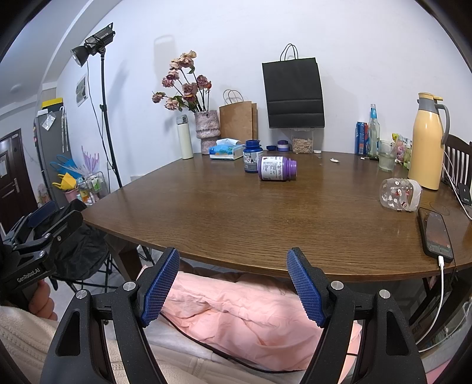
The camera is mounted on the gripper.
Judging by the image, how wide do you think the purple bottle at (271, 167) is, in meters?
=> Looks like 0.063 meters.
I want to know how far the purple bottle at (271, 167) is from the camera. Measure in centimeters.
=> 45.3 centimeters or so.
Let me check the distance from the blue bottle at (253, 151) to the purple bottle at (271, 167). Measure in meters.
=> I get 0.105 meters.
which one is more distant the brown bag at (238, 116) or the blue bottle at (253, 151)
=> The brown bag is farther.
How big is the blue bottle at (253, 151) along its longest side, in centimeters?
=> I'd put the blue bottle at (253, 151) at 10.2 centimeters.
